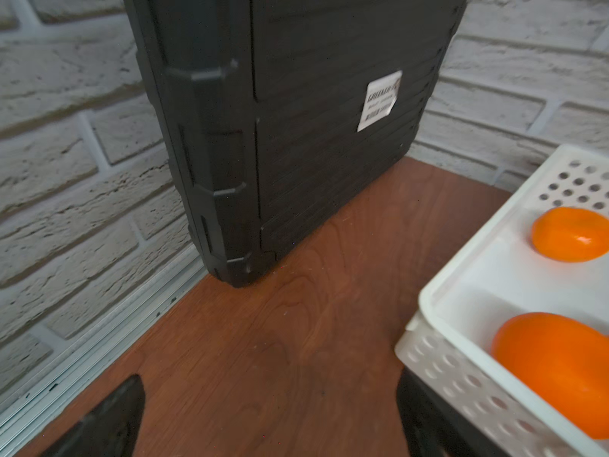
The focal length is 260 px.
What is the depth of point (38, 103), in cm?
15.8
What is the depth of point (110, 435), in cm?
7.4
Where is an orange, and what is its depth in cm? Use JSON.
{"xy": [573, 235], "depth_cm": 26.9}
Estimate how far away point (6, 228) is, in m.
0.17
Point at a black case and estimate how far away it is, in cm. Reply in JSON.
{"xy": [256, 73], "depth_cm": 14.2}
